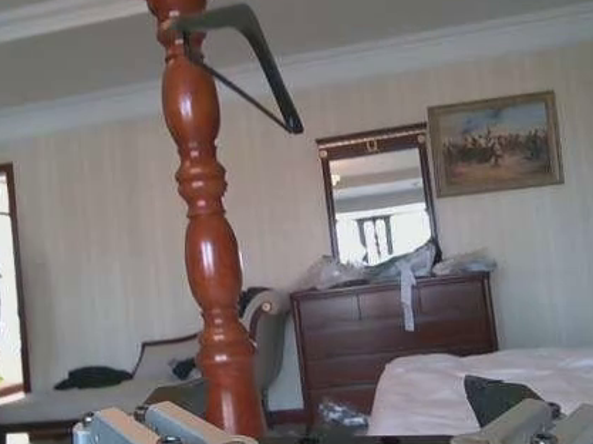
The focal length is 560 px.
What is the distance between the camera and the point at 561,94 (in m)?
3.67

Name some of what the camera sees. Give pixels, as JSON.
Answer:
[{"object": "black clothes hanger", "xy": [242, 51]}]

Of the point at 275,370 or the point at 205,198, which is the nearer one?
the point at 205,198

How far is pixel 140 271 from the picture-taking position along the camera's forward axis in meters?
4.10

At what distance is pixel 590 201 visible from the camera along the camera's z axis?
357.3cm

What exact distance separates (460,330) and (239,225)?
1668 millimetres

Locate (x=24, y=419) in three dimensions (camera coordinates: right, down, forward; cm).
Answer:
(-164.8, 119.6, 334.8)

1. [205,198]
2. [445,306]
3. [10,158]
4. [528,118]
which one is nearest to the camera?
[205,198]

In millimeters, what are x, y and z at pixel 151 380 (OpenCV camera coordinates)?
(-965, 1059, 3693)

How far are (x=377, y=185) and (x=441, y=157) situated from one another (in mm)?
464

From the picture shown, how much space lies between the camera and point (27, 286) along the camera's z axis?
13.951 ft

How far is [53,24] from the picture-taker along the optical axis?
10.707 ft

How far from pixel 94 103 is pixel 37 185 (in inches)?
30.17

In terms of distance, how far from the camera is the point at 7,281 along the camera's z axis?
14.427 ft

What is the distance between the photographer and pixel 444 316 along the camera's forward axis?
320.3 cm

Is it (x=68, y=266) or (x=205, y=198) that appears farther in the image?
(x=68, y=266)

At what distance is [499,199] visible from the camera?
3.68 m

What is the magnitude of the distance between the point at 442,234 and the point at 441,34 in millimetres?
1335
